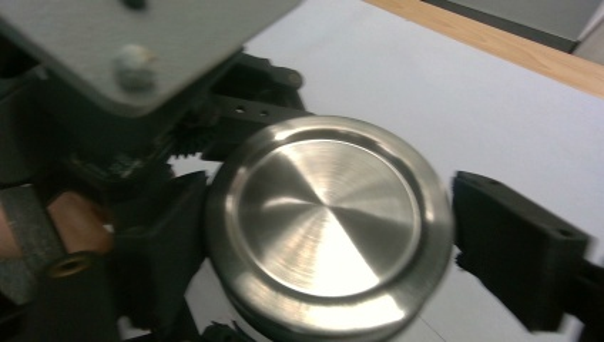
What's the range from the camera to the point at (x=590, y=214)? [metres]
0.237 m or so.

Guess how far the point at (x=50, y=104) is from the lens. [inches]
About 2.8 in from the camera.

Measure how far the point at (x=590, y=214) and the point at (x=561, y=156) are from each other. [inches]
Just about 2.3 in.

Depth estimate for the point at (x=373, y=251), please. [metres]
Maybe 0.085 m.

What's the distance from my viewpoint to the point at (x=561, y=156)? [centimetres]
27.2 cm.

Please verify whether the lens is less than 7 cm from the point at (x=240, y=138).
Nope

